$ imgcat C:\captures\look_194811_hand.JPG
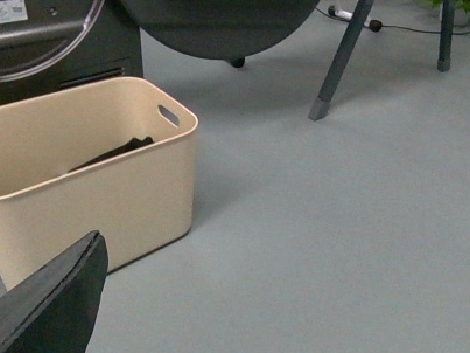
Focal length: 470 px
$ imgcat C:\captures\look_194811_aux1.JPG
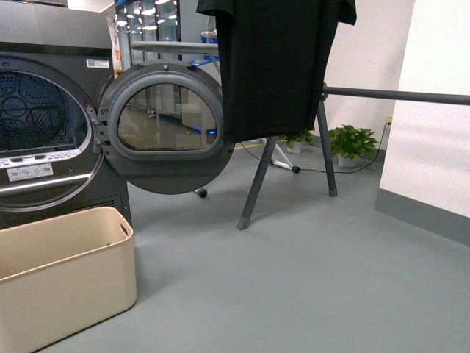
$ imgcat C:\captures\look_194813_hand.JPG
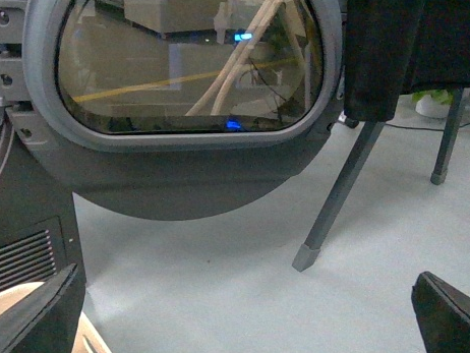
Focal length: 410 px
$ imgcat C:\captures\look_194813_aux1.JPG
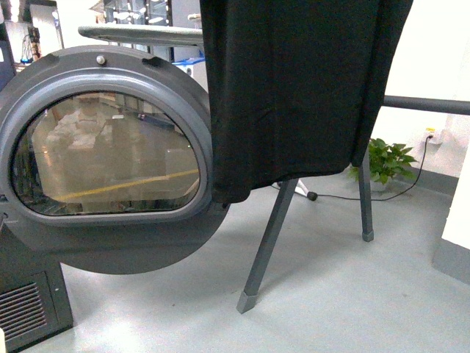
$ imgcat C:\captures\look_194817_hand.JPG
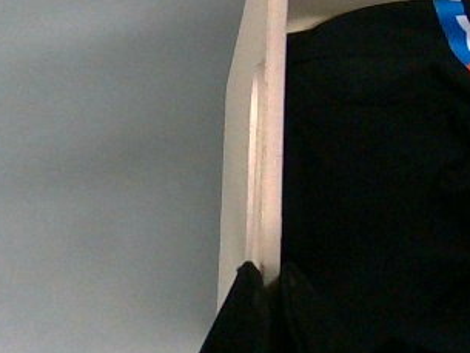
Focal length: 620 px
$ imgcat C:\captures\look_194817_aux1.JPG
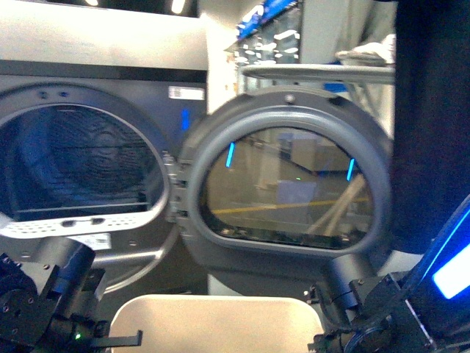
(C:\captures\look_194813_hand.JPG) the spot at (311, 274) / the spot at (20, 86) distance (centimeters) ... 68.1
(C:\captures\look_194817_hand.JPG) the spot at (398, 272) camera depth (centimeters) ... 27.6
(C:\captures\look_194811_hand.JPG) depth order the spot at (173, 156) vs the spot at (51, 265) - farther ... spot at (173, 156)
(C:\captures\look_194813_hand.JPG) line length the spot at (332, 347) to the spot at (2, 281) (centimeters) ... 58.8
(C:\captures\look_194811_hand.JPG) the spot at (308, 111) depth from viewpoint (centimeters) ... 136.7
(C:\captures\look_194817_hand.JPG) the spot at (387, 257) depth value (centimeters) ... 27.9
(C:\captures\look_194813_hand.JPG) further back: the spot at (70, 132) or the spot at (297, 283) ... spot at (297, 283)
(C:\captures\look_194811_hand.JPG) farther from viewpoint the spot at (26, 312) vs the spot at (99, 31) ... spot at (99, 31)
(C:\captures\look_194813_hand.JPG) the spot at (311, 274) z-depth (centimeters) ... 90.2
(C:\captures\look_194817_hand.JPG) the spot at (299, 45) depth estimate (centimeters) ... 31.3
